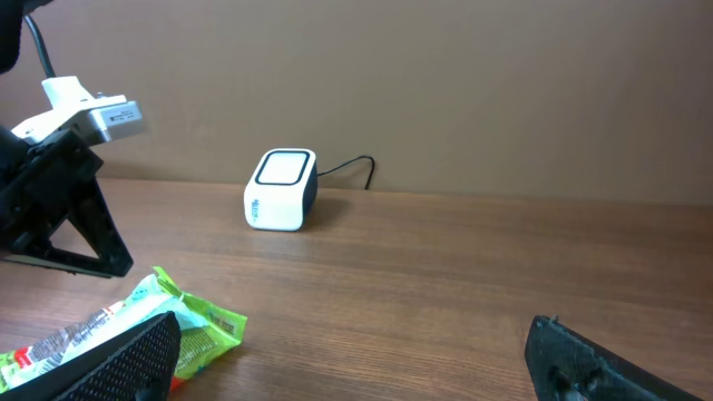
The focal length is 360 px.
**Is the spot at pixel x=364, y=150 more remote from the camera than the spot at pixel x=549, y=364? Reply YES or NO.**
YES

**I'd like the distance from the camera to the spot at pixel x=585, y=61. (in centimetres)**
49.2 cm

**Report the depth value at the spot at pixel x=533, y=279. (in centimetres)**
40.0 cm

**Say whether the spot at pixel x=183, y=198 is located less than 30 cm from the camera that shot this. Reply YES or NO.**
NO

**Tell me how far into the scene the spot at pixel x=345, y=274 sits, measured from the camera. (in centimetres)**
42.4 cm

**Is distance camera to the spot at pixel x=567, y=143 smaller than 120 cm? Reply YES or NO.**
YES

